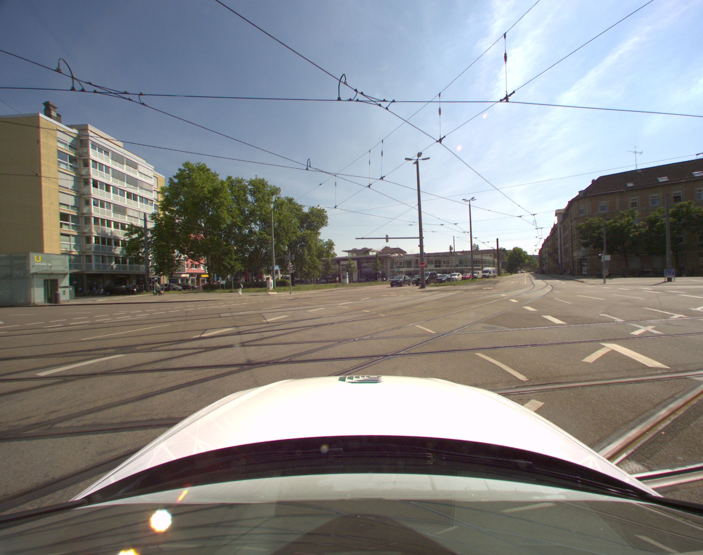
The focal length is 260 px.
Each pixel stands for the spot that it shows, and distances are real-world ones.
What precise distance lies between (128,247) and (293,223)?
76.0 ft

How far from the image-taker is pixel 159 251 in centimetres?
3607

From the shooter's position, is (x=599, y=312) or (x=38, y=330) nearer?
(x=599, y=312)

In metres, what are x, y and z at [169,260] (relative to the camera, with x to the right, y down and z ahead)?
(-24.92, -2.00, 35.04)

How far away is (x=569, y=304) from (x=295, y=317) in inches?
458

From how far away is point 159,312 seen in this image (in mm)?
14091

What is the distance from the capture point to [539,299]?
13901 millimetres

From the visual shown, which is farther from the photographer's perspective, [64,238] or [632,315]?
[64,238]

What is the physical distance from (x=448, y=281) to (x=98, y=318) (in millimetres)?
35083

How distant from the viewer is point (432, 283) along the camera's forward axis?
33.0m

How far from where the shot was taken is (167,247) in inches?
1513

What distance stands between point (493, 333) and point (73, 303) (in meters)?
34.3

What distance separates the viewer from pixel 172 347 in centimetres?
651

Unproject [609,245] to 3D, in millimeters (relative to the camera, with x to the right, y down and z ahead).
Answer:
(42937, -5126, 44675)

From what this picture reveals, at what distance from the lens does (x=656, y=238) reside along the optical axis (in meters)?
41.7

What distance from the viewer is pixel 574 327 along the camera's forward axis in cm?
700

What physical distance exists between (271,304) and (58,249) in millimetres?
38135

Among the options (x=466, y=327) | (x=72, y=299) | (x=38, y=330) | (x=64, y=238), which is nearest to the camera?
(x=466, y=327)

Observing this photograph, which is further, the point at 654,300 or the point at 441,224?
the point at 441,224

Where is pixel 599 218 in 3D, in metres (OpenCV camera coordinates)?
(39.90, -9.40, 43.17)

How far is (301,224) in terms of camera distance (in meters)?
55.1

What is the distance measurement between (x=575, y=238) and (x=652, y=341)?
63.7 m

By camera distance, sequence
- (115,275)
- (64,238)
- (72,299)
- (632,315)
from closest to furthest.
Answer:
(632,315)
(72,299)
(64,238)
(115,275)
